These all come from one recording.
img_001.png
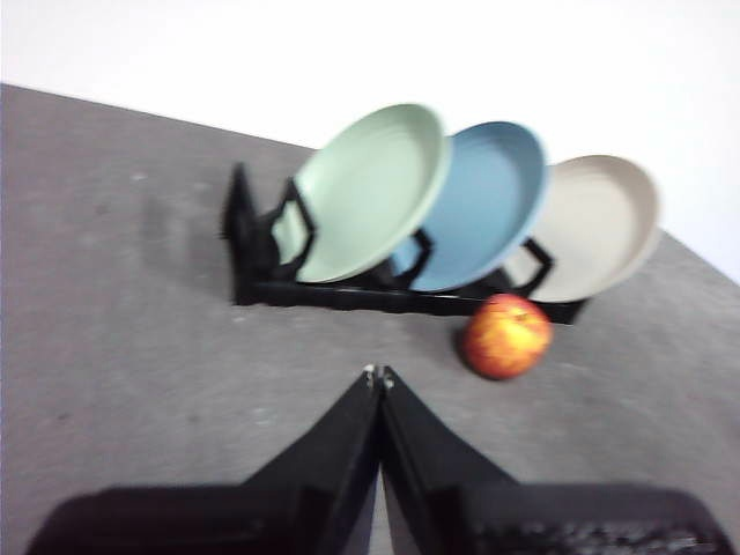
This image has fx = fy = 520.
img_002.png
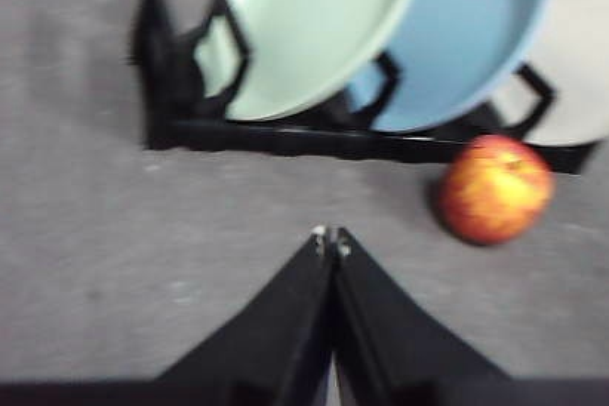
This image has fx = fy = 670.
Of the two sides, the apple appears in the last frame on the right.
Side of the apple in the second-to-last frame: right.
